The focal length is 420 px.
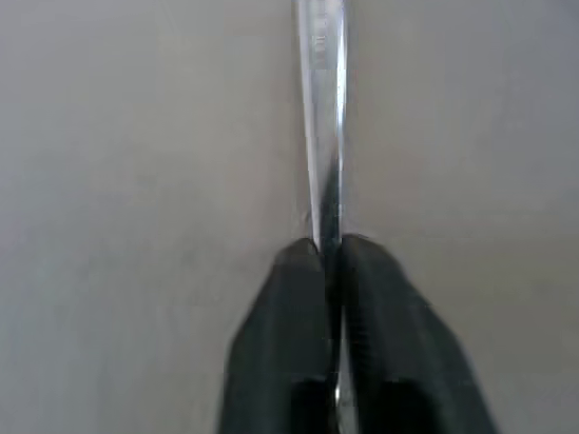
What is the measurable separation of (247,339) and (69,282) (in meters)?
0.06

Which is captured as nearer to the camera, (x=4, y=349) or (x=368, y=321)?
(x=368, y=321)

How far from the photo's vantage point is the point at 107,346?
0.323ft

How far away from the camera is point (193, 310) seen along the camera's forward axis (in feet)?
0.33

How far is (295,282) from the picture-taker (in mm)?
74

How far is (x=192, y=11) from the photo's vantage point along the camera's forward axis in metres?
0.11

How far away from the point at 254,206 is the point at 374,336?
50 millimetres

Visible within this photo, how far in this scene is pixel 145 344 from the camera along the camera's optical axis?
99 mm

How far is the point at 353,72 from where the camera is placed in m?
0.11

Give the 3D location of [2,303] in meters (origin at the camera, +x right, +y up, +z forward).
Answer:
(-0.070, -0.021, 0.100)

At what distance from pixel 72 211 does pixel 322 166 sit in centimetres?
6.4

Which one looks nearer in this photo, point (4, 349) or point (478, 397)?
point (478, 397)

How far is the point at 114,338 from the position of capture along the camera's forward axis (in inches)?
3.90

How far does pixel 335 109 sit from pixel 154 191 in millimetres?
50

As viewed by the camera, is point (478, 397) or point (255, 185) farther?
point (255, 185)

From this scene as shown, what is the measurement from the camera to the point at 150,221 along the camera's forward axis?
104 millimetres

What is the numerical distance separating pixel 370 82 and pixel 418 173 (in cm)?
2.7

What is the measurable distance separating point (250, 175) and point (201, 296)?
0.106ft

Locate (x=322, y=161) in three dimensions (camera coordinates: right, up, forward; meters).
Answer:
(0.008, 0.014, 0.105)

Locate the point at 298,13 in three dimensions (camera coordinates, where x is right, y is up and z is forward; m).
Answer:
(0.002, 0.054, 0.111)

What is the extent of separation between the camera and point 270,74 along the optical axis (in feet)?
0.36
